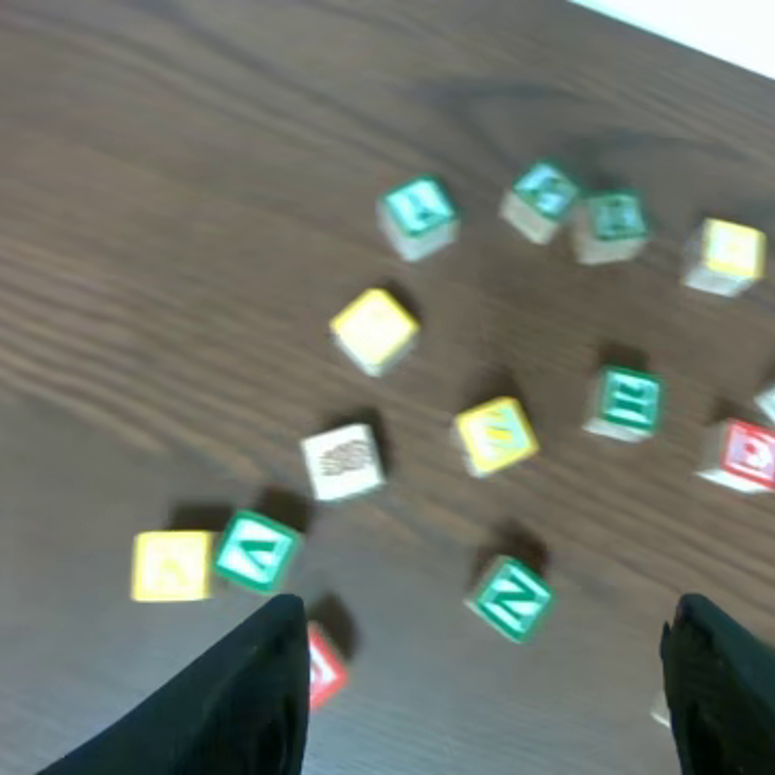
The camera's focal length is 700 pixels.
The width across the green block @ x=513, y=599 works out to 0.033 metres.
